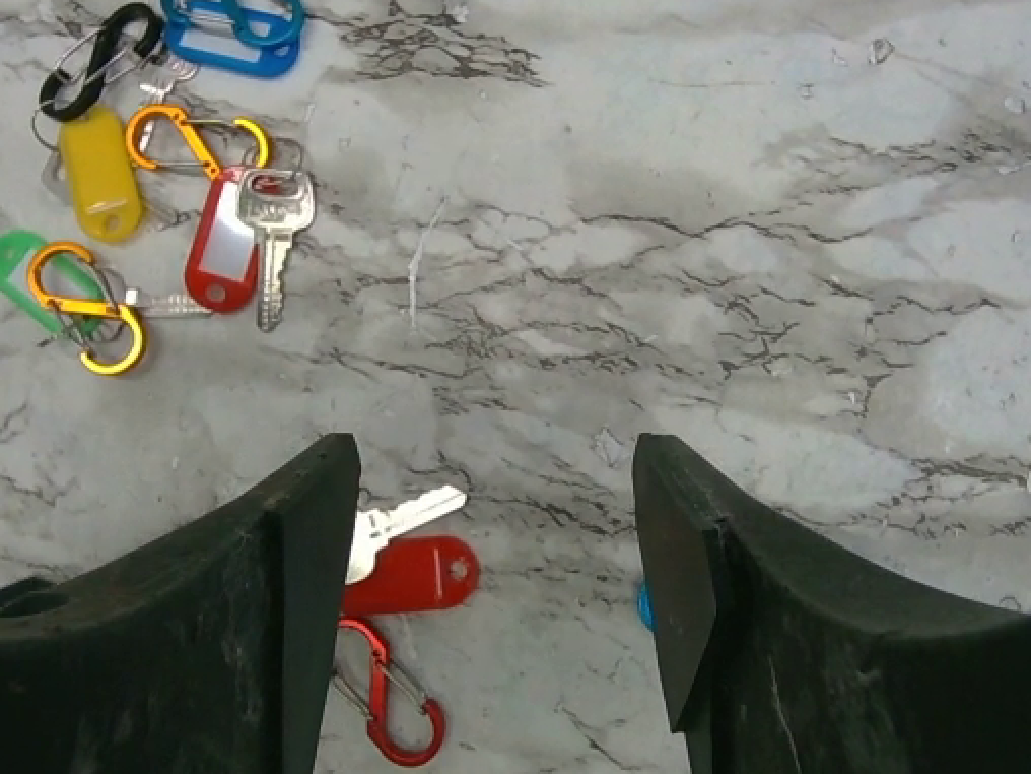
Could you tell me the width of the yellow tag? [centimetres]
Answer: About 2.1 centimetres
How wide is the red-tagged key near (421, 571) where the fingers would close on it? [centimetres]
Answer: About 2.2 centimetres
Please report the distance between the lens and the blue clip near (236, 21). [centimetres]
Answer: About 26.3 centimetres
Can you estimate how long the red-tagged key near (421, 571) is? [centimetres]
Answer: About 3.7 centimetres
